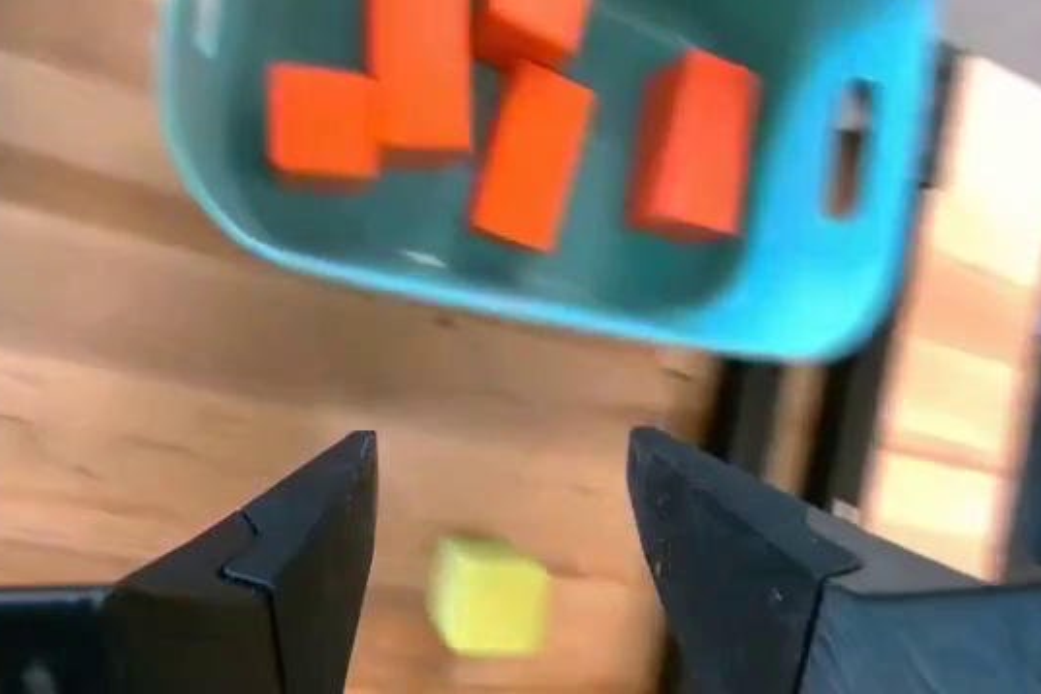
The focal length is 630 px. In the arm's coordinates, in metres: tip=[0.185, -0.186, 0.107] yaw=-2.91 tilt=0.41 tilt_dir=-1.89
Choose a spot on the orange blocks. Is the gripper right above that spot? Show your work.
Orange blocks: pixel (526, 152)
Spot straight below the gripper: (403, 392)
Offset right in the image ~ 0.038 m
Offset up in the image ~ 0.083 m
Image right, in the arm's axes = (cos(yaw), sin(yaw)) = (cos(-2.91), sin(-2.91)) = (-0.973, -0.230)
Image up, in the arm's axes = (-sin(yaw), cos(yaw)) = (0.230, -0.973)
Move = offset right * image right + offset up * image up = 0.038 * (-0.973, -0.230) + 0.083 * (0.230, -0.973) = (-0.018, -0.089) m
Goal = tip + move = (0.185, -0.186) + (-0.018, -0.089) = (0.167, -0.275) m
Length of the move = sqrt((-0.018)**2 + (-0.089)**2) = 0.091 m
Lined up (within 0.02 m)? 0.091 >= 0.02, so no
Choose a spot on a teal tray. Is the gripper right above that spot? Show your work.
Teal tray: pixel (555, 287)
Spot straight below the gripper: (403, 392)
Offset right in the image ~ 0.061 m
Offset up in the image ~ 0.040 m
Image right, in the arm's axes = (cos(yaw), sin(yaw)) = (cos(-2.91), sin(-2.91)) = (-0.973, -0.230)
Image up, in the arm's axes = (-sin(yaw), cos(yaw)) = (0.230, -0.973)
Move = offset right * image right + offset up * image up = 0.061 * (-0.973, -0.230) + 0.040 * (0.230, -0.973) = (-0.050, -0.053) m
Goal = tip + move = (0.185, -0.186) + (-0.050, -0.053) = (0.135, -0.239) m
Length of the move = sqrt((-0.050)**2 + (-0.053)**2) = 0.073 m
Lined up (within 0.02 m)? 0.073 >= 0.02, so no
